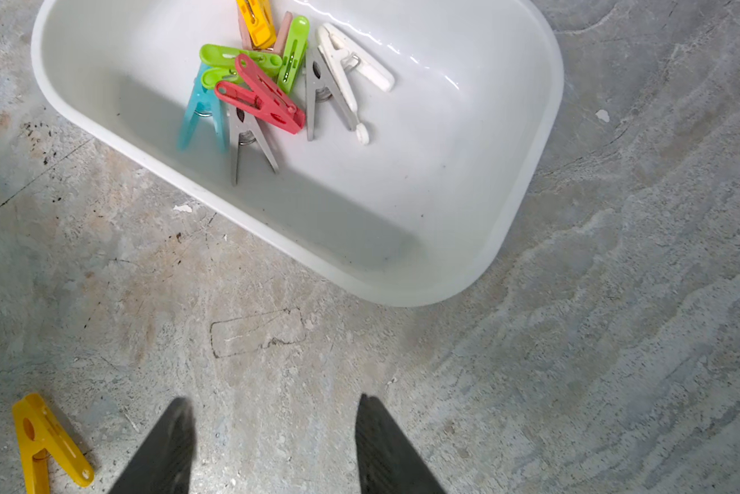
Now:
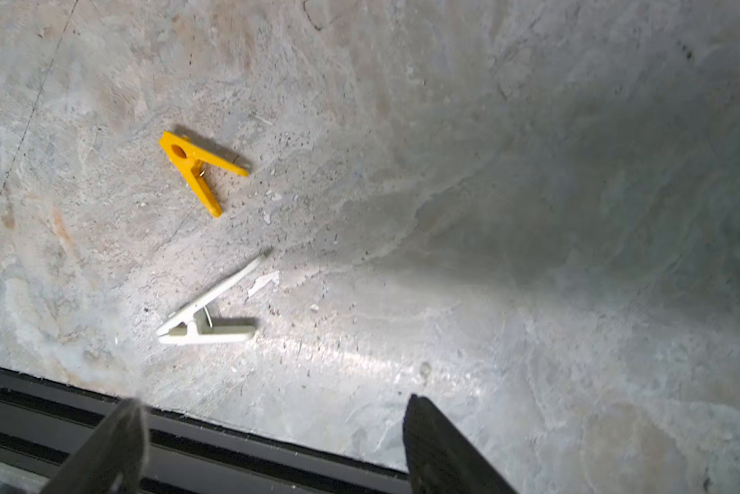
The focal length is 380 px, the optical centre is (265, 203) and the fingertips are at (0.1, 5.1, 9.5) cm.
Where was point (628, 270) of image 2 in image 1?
out of view
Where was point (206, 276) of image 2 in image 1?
out of view
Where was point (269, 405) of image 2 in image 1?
out of view
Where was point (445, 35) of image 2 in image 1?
[321, 421]
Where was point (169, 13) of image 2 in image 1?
[86, 267]
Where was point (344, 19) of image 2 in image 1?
[241, 359]
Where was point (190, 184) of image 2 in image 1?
[25, 470]
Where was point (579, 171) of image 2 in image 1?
out of view
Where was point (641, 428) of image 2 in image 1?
out of view
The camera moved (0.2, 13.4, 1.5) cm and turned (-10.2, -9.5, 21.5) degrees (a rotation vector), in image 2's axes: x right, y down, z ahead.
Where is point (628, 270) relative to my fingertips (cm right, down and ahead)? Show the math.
Same point in image 1: out of view, so can't triangulate
Estimated depth ≈ 18.6 cm
Right of the camera ≈ 17.8 cm
Down from the camera ≈ 3.1 cm
Offset = (right, down, depth) - fingertips = (17.8, 3.1, 18.6) - (0.1, 5.1, 9.5) = (17.7, -2.0, 9.1) cm
Between the fingers? no
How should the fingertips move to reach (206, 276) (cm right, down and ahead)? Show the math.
Same point in image 1: out of view, so can't triangulate
Estimated depth ≈ 23.1 cm
Right of the camera ≈ -3.6 cm
Down from the camera ≈ 4.1 cm
Offset = (right, down, depth) - fingertips = (-3.6, 4.1, 23.1) - (0.1, 5.1, 9.5) = (-3.7, -1.0, 13.6) cm
Between the fingers? no
